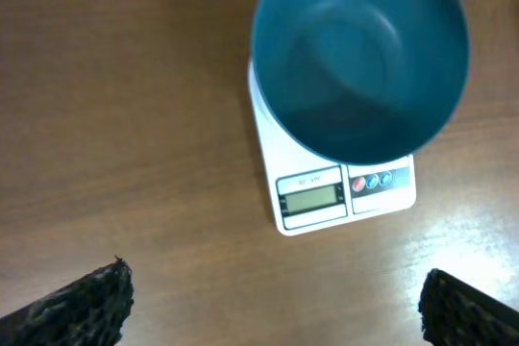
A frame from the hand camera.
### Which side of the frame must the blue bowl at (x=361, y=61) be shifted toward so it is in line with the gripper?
left

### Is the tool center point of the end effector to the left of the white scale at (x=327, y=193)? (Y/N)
Y

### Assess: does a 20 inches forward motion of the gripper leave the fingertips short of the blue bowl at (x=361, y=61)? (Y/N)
N

